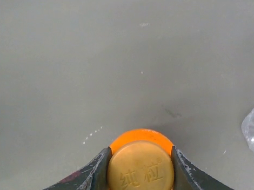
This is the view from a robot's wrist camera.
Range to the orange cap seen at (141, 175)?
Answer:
12.0 centimetres
